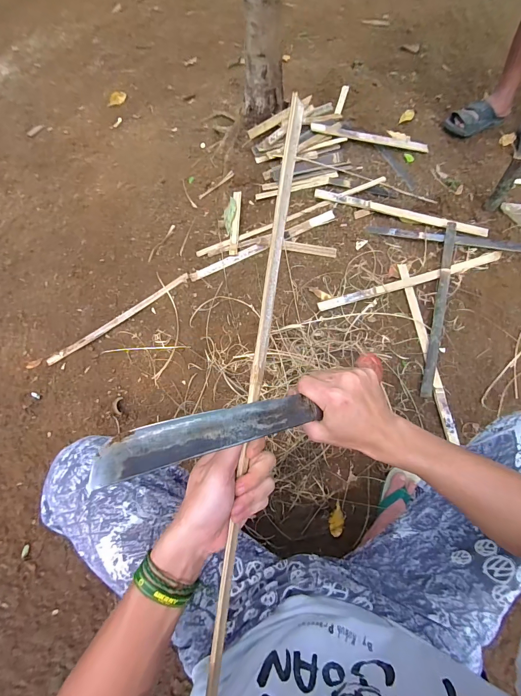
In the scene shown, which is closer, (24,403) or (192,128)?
(24,403)

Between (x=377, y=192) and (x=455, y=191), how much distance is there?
1.090ft

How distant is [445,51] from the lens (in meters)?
1.643

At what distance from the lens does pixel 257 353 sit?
34.3cm

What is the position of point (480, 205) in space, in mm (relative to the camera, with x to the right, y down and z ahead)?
(782, -499, 1149)

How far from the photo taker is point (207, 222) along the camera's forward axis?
1.121 m

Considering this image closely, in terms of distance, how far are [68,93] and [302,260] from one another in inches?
58.44

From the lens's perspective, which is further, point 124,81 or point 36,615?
point 124,81

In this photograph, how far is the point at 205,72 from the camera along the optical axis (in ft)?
5.240

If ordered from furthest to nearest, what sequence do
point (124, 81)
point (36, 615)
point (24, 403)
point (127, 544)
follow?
1. point (124, 81)
2. point (24, 403)
3. point (36, 615)
4. point (127, 544)

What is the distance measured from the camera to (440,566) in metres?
0.416

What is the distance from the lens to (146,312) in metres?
1.030

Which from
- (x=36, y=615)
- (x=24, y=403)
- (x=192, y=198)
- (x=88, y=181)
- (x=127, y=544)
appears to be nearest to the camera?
(x=127, y=544)

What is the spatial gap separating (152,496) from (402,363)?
0.724 metres

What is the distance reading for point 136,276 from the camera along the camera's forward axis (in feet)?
3.565

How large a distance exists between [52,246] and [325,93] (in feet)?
3.978

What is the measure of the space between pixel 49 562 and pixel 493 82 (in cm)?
236.4

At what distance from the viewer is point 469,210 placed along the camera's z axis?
1145 mm

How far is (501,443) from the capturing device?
0.423 m

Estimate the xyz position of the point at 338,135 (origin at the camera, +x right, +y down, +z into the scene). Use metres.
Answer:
(0.271, -0.723, 1.147)

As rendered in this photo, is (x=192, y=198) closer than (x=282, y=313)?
No

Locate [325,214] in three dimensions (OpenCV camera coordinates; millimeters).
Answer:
(211, -421, 1053)

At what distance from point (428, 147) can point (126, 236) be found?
46.40 inches
